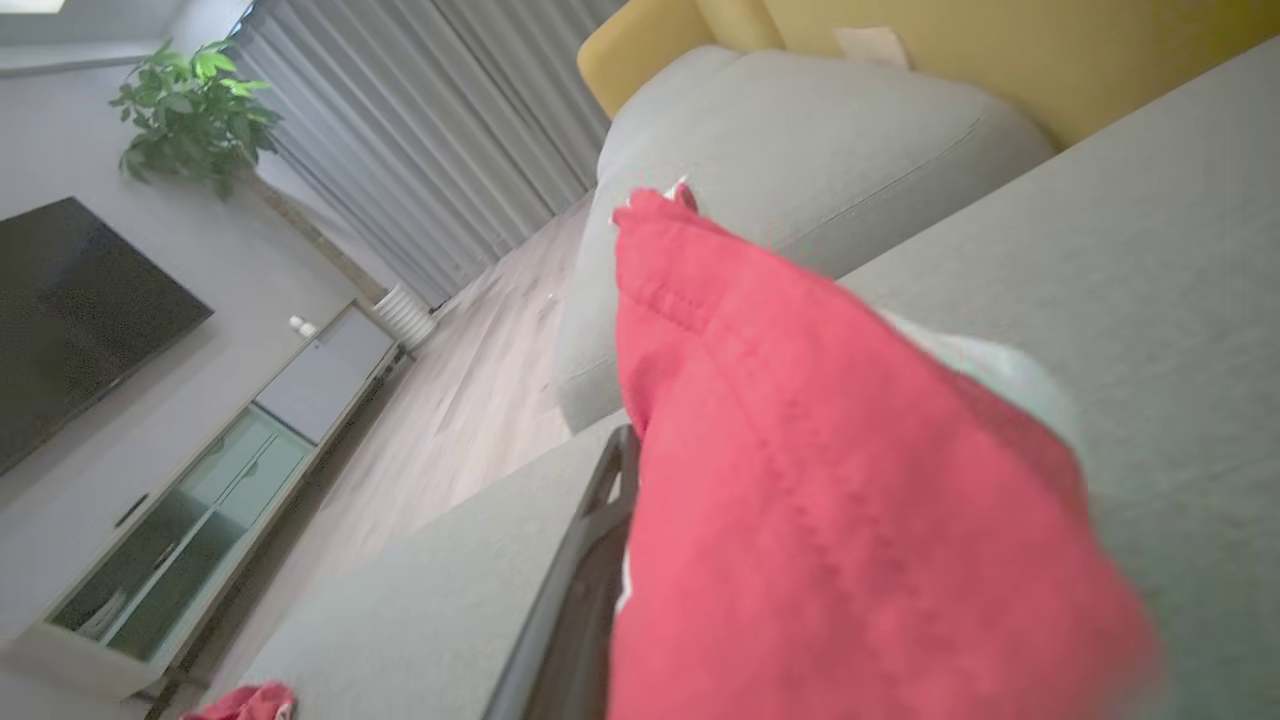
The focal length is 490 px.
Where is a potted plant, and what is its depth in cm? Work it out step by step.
Location: (193, 108)
Edge pixels: (137, 178), (235, 76)
Apparent size = sqrt((235 - 137)^2 + (178 - 76)^2) = 141 px
Physical size: about 74.5 cm
Distance from the camera = focal length * physical size / apparent size = 490 * 74.5 / 141 = 258.9 cm
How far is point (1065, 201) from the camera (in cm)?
23.7
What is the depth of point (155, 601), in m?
1.593
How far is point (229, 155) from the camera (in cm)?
270.1
